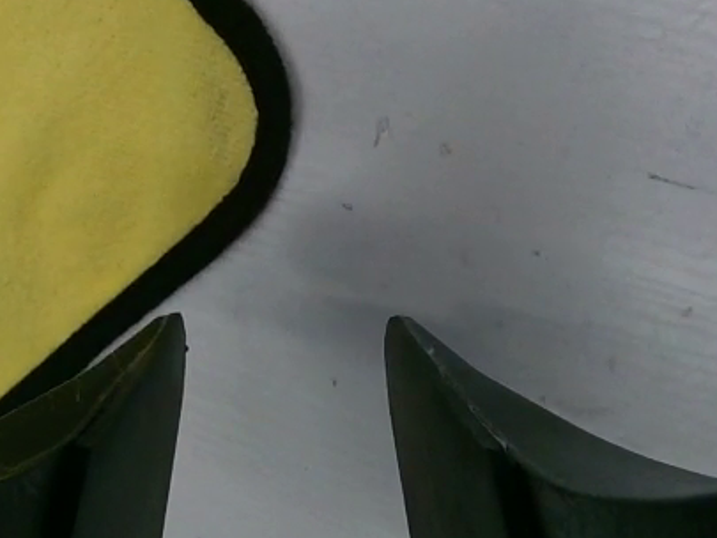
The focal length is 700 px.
Query: What is the distance between the camera and pixel column 392, row 484 (mm)? Leave out the unit.
Result: 194
Query: Checking: how far is pixel column 562, row 303 from my camera right now (mm)? Leave out the unit.
Result: 167
Query: Tell me if pixel column 298, row 462 is nearer to the camera than 400 millimetres.
Result: yes
Query: What's the distance to pixel column 707, row 361 from the camera position (mm)? Leave out the unit.
Result: 164
Query: Please report the distance between the lens and pixel column 661, row 291. Report lengths in mm. Leave out the unit.
Result: 161
Query: Let me know the depth of pixel column 392, row 87. Report lengths in mm. Leave out the unit.
Result: 160
Query: What distance separates pixel column 301, row 255 from the camera (mm)? Leave out the unit.
Result: 178
